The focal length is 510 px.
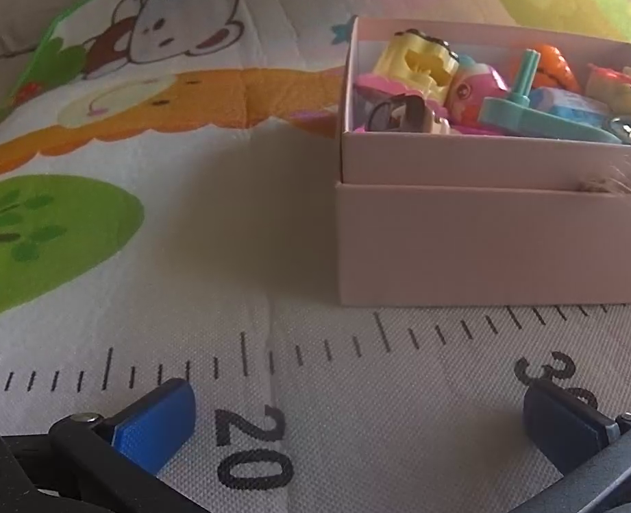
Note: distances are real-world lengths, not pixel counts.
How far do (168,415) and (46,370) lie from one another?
6.2cm

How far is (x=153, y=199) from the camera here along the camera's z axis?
0.764 feet

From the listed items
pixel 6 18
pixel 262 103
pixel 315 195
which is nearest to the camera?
pixel 315 195

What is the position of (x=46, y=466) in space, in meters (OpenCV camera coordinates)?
(-0.054, 0.041, 0.086)

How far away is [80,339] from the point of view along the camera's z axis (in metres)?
0.160

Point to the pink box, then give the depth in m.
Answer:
[562, 248], 0.150 m

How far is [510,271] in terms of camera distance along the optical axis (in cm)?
15.6

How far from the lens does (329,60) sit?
434 mm

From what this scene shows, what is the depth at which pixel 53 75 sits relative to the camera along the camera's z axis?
0.581 m

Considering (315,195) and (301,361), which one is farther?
(315,195)

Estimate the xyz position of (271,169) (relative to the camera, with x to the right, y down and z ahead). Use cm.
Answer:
(-2.2, -4.3, 25.2)

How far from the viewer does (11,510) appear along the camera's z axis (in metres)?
0.062

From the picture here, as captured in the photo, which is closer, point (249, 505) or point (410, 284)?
point (249, 505)

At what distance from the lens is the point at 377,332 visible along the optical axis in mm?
158

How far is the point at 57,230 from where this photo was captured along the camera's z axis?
21.9 centimetres

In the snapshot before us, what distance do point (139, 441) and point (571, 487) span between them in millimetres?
86

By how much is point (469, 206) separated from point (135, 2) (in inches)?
24.42

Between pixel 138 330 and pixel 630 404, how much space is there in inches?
6.13
